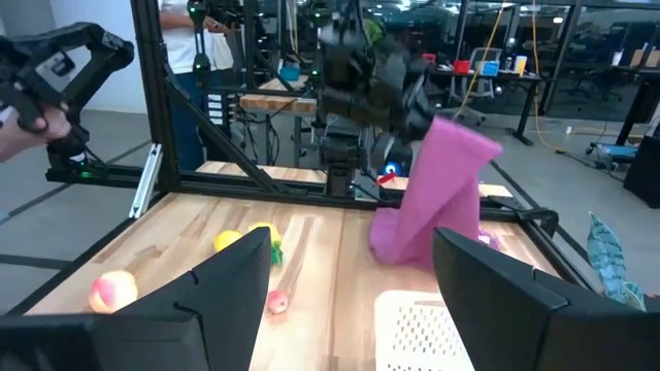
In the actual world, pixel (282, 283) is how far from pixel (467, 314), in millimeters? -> Straight line: 453 millimeters.
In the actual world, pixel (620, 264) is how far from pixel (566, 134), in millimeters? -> Straight line: 4511 millimeters.
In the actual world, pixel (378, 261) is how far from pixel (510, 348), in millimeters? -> Straight line: 504 millimeters.
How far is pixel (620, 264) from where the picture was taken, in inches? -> 11.0 inches, roughly.
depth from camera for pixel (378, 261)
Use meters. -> About 0.560 meters from the camera.
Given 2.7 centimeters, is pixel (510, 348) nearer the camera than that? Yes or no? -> no
